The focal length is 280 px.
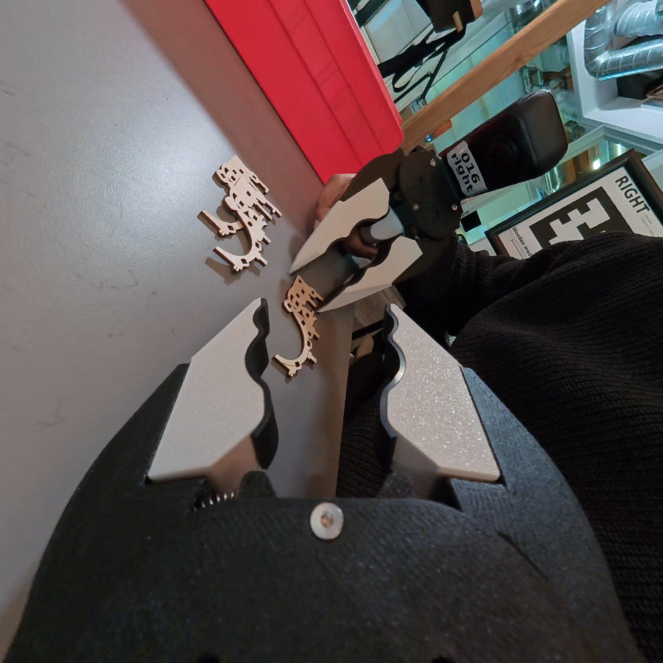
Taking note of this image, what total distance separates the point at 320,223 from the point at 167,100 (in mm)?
118

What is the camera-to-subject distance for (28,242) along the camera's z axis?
0.303 ft

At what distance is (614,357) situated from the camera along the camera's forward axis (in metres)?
0.21

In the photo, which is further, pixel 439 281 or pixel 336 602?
pixel 439 281

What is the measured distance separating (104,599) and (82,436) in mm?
62

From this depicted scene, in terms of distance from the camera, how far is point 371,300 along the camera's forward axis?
64.24 inches

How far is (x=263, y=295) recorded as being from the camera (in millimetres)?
179

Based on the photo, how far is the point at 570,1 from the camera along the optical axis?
1.80 m

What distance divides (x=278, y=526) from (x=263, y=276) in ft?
0.52

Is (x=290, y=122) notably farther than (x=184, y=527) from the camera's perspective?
Yes

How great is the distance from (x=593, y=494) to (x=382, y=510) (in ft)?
0.64

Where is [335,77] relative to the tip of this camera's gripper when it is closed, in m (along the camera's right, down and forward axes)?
(0.004, -0.233, 0.118)

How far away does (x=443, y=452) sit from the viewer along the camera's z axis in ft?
0.22

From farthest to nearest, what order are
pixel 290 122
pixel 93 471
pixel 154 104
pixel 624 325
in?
pixel 290 122 → pixel 624 325 → pixel 154 104 → pixel 93 471

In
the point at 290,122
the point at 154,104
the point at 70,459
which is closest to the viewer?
the point at 70,459

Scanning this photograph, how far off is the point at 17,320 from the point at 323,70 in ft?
1.06

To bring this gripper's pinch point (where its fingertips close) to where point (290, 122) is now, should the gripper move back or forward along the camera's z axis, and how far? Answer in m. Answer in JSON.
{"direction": "forward", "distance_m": 0.155}

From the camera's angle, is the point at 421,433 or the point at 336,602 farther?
the point at 421,433

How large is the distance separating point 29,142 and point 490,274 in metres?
0.45

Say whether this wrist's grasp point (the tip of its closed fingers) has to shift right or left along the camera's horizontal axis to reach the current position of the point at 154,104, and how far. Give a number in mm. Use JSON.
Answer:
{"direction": "left", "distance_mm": 103}

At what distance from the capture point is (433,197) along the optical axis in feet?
0.76

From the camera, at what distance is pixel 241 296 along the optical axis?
162mm

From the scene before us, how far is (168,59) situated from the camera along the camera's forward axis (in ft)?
0.62

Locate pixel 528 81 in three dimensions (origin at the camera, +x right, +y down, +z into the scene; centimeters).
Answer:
(321.8, -408.0, 453.6)

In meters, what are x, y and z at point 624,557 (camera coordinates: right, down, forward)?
(0.152, 0.118, 0.145)

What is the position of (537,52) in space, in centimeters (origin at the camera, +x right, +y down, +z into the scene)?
(145.6, -197.1, 196.7)

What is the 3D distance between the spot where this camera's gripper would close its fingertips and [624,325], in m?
0.24
